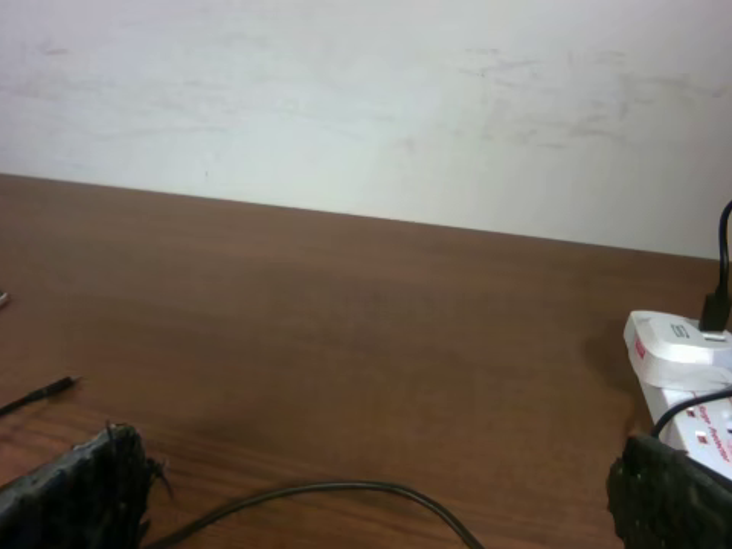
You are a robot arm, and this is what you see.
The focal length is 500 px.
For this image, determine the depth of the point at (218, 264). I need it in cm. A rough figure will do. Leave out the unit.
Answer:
52
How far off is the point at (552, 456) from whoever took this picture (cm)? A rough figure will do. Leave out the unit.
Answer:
31
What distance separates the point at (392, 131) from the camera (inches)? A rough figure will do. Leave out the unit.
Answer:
23
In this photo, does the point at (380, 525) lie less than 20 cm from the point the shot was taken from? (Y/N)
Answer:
N
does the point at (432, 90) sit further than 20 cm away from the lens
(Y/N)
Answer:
Y
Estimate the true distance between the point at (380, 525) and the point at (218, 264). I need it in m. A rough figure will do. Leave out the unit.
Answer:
0.34
